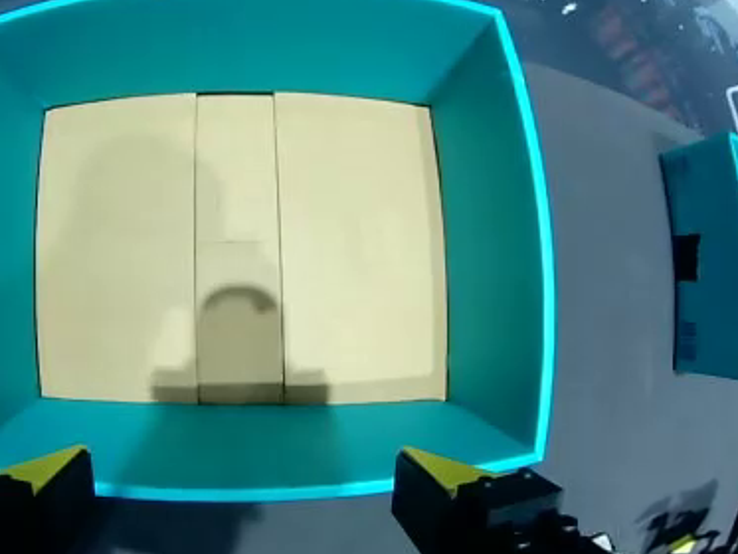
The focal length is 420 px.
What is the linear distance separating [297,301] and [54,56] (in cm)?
27.4

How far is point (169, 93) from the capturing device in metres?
0.305

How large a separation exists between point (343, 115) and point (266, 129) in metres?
0.068

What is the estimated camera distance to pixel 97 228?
0.285 metres

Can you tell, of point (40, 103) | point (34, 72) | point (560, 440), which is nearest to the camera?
point (34, 72)

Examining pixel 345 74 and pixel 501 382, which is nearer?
pixel 501 382

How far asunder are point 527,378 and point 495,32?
0.230 metres

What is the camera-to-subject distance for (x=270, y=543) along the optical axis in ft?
1.037

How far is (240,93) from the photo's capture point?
32.3cm

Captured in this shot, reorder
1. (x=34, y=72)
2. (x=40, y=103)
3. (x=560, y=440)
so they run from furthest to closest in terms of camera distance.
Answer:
(x=560, y=440) → (x=40, y=103) → (x=34, y=72)

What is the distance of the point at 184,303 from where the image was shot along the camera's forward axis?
302 mm

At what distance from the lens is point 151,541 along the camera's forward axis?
0.285m

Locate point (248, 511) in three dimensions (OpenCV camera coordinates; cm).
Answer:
(-9.6, 20.5, 31.3)

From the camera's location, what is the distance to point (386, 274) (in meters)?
0.349

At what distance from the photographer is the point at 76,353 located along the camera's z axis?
0.274 m

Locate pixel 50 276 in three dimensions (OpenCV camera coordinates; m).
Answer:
(-0.258, -0.005, 0.271)

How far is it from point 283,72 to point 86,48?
6.13 inches

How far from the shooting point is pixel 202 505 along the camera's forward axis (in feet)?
0.989

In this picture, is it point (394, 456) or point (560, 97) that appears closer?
point (394, 456)

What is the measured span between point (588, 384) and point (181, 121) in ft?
1.609

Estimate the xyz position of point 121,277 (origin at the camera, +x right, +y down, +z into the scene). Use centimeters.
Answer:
(-19.3, -0.1, 28.9)

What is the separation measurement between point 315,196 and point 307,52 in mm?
117

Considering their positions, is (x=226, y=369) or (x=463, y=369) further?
(x=463, y=369)
